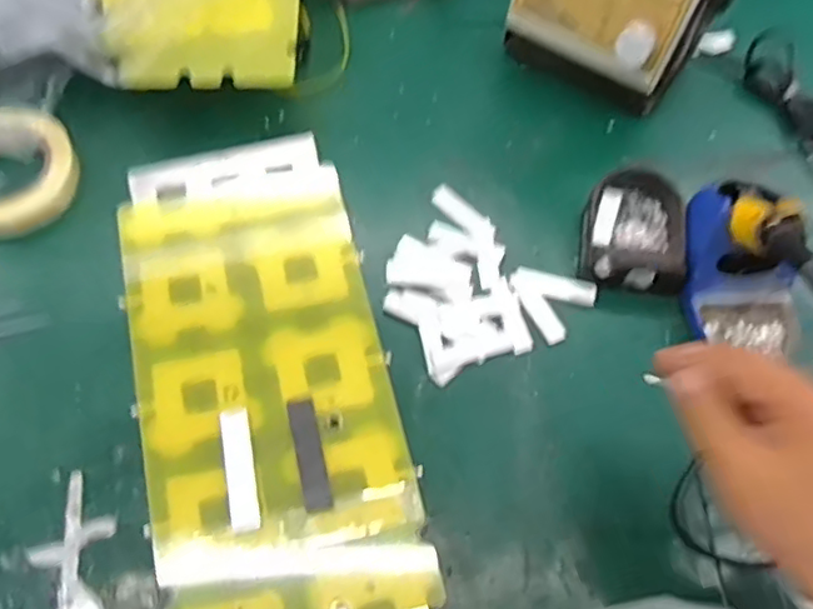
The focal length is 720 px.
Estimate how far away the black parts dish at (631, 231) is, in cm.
57.9
